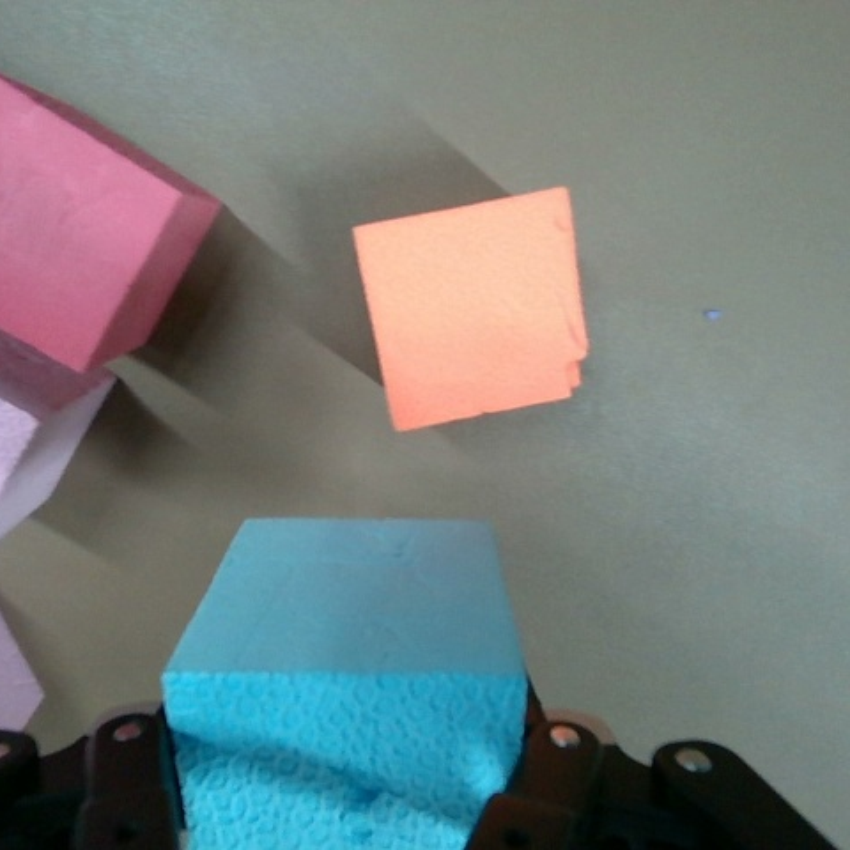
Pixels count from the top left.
If you crop this photo a little at a time from the top edge, which of the orange block near <473, 287> or the light blue block near <347, 673> gets cut off first? The orange block
On a mirror-reversed display of this view, which side of the pink block near <36, 220> would the light blue block near <347, 673> show up on, right or left? Left
Suppose a depth-based mist overlay is applied to the picture. Which of the orange block near <473, 287> or the light blue block near <347, 673> would be hidden more by the mist? The orange block
Suppose the light blue block near <347, 673> stays put and the pink block near <36, 220> is blown toward it. Would the pink block near <36, 220> drift to the right in the photo? Yes
Which has less clearance from the photo's top edge, the orange block near <473, 287> or the light blue block near <347, 673>? The orange block
A helper must lay a rope straight from the camera to one object. Which requires the shortest rope, the pink block near <36, 220> or the light blue block near <347, 673>? The light blue block
